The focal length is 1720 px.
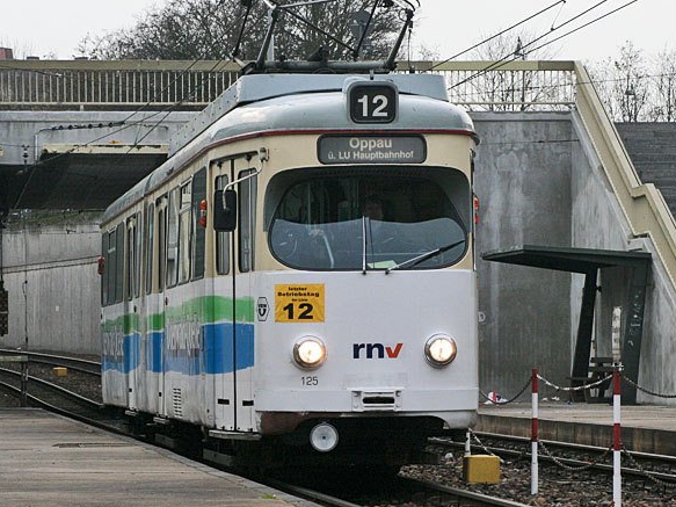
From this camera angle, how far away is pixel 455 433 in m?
14.9

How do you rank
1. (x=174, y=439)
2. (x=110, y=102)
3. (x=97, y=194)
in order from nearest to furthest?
(x=174, y=439), (x=110, y=102), (x=97, y=194)

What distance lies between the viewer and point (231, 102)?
16313 mm

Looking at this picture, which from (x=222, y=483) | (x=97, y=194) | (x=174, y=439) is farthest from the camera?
(x=97, y=194)

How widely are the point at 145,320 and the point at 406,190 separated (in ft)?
22.7

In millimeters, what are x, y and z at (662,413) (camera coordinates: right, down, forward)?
(4873, 2404, 25729)

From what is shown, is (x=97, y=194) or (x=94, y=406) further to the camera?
(x=97, y=194)

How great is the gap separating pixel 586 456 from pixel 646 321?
10.2 m

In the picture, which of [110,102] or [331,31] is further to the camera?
[331,31]

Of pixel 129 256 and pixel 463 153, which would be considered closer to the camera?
pixel 463 153

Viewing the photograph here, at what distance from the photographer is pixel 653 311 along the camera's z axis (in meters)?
29.5

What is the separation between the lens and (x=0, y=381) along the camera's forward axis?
52592 mm

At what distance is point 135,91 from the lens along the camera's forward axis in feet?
114

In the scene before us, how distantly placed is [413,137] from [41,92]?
21338 mm

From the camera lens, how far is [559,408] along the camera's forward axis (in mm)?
28219

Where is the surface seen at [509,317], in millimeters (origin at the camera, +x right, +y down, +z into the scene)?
(3527, 1312, 35320)

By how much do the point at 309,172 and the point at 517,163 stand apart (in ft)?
68.5

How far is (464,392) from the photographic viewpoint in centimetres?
1459

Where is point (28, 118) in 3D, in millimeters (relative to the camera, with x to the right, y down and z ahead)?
(-6176, -2687, 34603)

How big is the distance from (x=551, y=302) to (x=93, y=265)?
3215 centimetres

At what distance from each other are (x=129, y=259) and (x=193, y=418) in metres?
6.05

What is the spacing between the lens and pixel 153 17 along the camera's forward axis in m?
66.8

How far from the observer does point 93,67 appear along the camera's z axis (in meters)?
34.8
